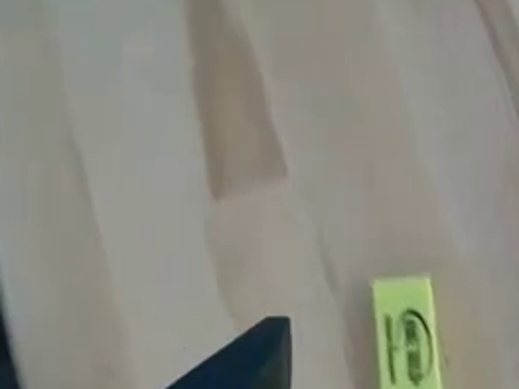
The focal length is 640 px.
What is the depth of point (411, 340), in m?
0.217
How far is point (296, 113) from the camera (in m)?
0.236
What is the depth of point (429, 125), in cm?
22.4
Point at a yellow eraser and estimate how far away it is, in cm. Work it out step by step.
Location: (411, 386)
Opposite edges: (377, 353), (438, 348)
Apparent size = sqrt((438 - 377)**2 + (353 - 348)**2) = 61 px
True size ~ 2.1 cm
Distance from the camera = focal length * true size / apparent size = 640 * 2.1 / 61 = 22.0 cm
